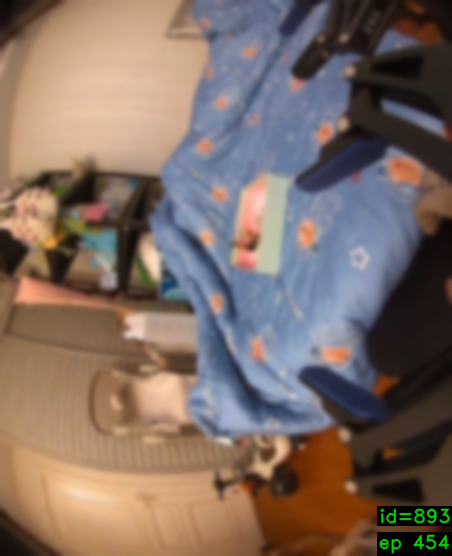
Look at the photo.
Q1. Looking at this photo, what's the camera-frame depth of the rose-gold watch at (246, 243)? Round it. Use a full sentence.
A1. The rose-gold watch at (246, 243) lies at roughly 0.54 meters from the camera.

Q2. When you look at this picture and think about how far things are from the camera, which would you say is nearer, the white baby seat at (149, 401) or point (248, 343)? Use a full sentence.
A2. Between the white baby seat at (149, 401) and point (248, 343), the one that comes first in depth is point (248, 343).

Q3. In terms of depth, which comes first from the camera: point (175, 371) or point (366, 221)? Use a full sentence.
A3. Point (175, 371) and point (366, 221) differ in depth, and the closer of them is point (366, 221).

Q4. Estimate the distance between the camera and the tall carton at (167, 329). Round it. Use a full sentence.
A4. The distance between the lens and the tall carton at (167, 329) is 0.78 meters.

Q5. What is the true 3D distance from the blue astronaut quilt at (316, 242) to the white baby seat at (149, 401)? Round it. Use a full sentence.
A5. The vector from the blue astronaut quilt at (316, 242) to the white baby seat at (149, 401) has a length of 1.47 meters.

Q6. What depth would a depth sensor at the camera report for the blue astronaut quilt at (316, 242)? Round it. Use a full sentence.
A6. In camera coordinates, the blue astronaut quilt at (316, 242) has a depth of 0.31 meters.

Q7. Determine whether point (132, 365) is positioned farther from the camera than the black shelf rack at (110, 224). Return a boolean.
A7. True

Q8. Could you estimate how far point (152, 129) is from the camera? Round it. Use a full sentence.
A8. The depth of point (152, 129) is 1.23 meters.

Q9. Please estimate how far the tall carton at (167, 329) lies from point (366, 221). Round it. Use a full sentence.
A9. Point (366, 221) lies at a distance from the tall carton at (167, 329) of about 0.74 meters.

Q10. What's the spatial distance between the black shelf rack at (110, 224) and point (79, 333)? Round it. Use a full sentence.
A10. The estimated distance from point (79, 333) to the black shelf rack at (110, 224) is 1.18 meters.

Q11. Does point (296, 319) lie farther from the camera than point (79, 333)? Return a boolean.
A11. False

